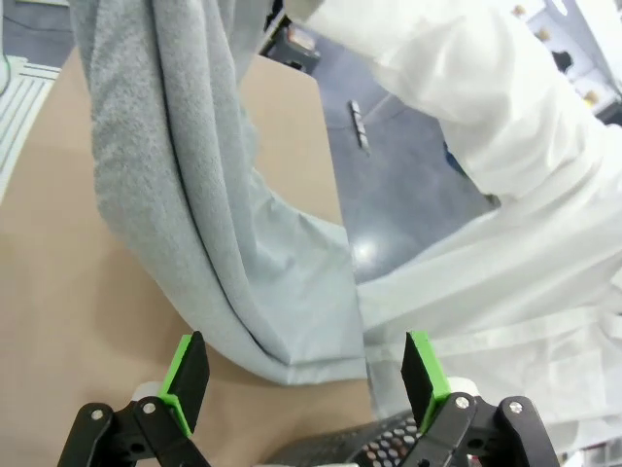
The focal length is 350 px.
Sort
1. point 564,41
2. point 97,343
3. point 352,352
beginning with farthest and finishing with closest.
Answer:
point 564,41 > point 352,352 > point 97,343

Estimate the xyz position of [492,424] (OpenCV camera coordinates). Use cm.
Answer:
(5.2, 5.2, 8.3)

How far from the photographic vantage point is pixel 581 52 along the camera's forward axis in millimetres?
3836

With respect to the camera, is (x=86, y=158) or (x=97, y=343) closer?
(x=97, y=343)

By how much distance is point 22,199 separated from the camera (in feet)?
1.215

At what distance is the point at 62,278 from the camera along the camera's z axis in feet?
1.218

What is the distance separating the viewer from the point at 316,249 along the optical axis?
0.620 meters

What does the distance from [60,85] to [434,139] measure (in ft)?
10.867

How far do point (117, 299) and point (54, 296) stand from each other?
8.6cm

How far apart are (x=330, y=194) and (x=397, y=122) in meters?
2.534

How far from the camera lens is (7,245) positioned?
0.338 m

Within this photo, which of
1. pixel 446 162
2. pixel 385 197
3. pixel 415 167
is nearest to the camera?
pixel 385 197

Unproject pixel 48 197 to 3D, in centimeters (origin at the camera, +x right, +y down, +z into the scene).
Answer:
(-37.1, -6.5, 39.5)

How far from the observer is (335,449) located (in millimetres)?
301

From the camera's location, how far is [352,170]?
2258 mm

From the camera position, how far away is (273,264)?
546mm

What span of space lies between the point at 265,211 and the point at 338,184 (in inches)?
63.13

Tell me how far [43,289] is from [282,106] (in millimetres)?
606

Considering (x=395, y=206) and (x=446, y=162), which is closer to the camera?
(x=395, y=206)

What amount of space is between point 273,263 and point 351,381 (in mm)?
232

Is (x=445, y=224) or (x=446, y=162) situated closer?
(x=445, y=224)

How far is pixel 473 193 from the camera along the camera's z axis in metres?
3.224

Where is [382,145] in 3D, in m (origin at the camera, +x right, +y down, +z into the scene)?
(0.545, -0.761, 2.614)
